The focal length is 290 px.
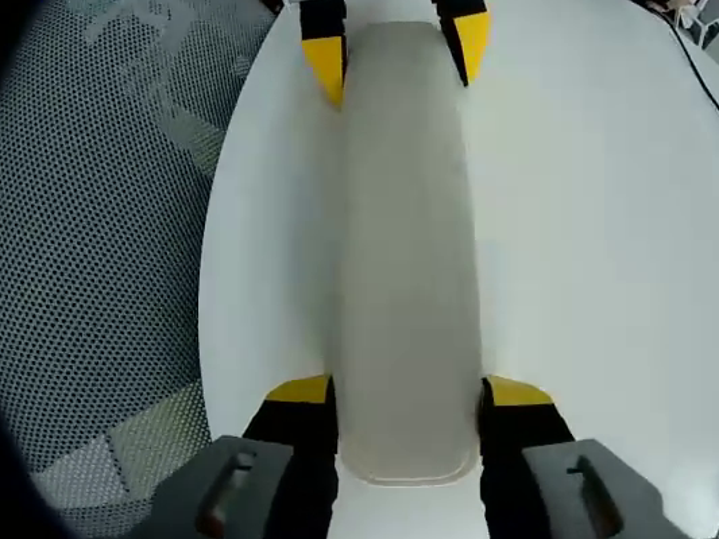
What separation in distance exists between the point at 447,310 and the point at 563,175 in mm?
107

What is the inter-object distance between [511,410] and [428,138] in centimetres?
10.9

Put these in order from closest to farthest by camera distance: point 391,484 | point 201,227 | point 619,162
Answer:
point 391,484
point 619,162
point 201,227

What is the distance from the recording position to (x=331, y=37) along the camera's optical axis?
0.345 feet

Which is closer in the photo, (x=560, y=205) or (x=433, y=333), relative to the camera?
(x=433, y=333)

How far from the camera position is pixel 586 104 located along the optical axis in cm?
12.5

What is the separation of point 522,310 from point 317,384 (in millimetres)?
97

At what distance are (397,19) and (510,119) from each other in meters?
0.130

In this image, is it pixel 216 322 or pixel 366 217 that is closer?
pixel 366 217

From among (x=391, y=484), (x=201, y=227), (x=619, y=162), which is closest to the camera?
(x=391, y=484)

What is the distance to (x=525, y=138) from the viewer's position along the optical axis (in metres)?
0.130

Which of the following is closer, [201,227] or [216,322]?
[216,322]

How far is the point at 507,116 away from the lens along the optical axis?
5.24 inches

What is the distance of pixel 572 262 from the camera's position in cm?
11.7

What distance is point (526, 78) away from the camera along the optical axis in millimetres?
135

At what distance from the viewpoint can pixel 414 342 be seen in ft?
0.331

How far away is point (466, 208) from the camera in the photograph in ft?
0.350

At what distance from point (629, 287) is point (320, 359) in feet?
0.573

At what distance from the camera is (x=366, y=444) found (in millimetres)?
94

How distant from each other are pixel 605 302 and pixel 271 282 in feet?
0.583

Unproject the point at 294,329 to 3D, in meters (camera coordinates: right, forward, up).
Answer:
(-0.032, 0.136, -0.029)

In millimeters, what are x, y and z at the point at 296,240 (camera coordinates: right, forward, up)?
(-32, 143, 14)

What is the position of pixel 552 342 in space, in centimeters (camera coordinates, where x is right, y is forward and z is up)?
(9.3, 11.3, -3.8)
